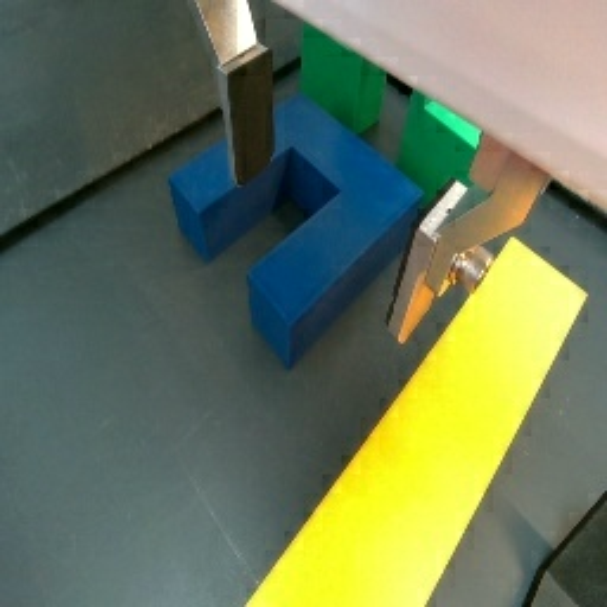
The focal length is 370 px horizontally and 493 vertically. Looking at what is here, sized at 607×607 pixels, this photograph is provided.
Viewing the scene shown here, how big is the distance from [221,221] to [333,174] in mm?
65

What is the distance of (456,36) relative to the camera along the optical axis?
62 mm

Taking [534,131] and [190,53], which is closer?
[534,131]

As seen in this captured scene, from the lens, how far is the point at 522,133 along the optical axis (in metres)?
0.06

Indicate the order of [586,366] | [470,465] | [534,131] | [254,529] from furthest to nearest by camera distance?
[586,366] → [254,529] → [470,465] → [534,131]

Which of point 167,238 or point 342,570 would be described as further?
point 167,238

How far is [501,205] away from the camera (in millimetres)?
93

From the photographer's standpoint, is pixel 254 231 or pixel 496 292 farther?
pixel 254 231

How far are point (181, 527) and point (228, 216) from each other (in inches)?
4.71

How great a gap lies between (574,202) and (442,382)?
0.18m

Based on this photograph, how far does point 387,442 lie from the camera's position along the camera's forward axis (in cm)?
13.0

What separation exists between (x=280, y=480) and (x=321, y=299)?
0.204 feet

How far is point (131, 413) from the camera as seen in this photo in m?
0.17

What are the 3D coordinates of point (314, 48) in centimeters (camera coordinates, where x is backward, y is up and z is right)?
(-26.4, 13.8, 1.3)

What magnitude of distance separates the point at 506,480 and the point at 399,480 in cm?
7.1

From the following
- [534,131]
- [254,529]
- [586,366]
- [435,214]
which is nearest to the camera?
[534,131]

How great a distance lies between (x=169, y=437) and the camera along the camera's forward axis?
0.17 m

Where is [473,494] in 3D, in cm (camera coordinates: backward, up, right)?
(-12.3, -4.7, 5.9)

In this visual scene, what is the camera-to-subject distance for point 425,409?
0.448 feet

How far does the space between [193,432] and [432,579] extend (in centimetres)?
10.6

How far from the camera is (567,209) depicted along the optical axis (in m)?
0.24

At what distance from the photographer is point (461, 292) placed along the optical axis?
21.0cm

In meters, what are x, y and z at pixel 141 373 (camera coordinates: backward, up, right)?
(-0.180, -0.025, -0.076)
